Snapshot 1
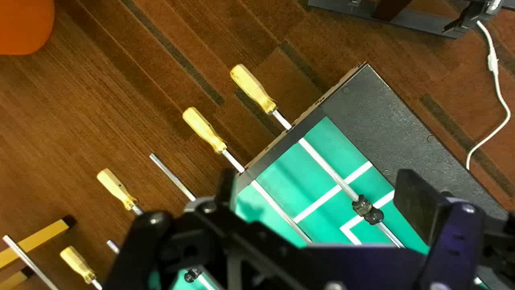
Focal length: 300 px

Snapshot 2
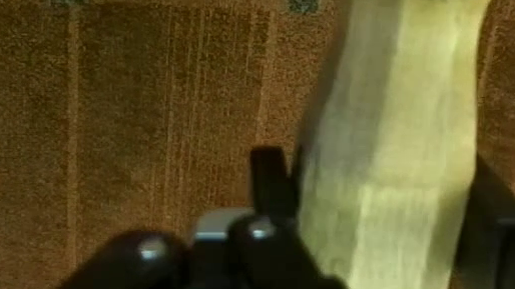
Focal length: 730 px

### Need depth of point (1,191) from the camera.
Roughly 97 centimetres.

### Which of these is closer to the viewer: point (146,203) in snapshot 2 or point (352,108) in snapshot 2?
Point (352,108) in snapshot 2.

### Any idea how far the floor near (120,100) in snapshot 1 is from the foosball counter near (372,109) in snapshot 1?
Roughly 131 centimetres.

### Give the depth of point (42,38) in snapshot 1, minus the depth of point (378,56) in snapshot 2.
132 centimetres.

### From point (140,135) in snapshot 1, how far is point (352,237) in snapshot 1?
Roughly 117 centimetres.

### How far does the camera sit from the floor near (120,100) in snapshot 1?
Roughly 149 centimetres.

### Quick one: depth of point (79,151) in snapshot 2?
Roughly 97 centimetres.

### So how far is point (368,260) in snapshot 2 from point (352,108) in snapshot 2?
Roughly 3 centimetres.

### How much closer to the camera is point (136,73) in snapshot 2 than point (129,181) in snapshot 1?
66 centimetres.

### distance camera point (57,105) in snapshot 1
Roughly 157 centimetres.

